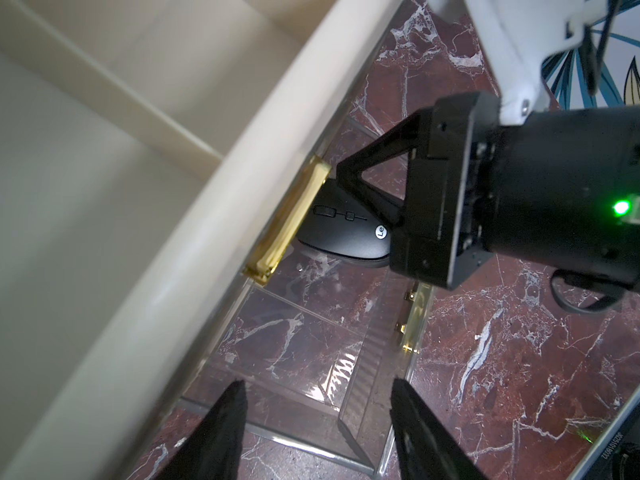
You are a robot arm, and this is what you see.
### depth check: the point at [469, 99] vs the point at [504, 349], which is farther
The point at [504, 349]

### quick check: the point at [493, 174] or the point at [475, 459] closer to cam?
The point at [493, 174]

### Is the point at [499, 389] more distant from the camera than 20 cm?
Yep

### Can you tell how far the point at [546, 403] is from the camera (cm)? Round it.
35 cm

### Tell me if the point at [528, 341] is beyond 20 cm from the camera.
Yep

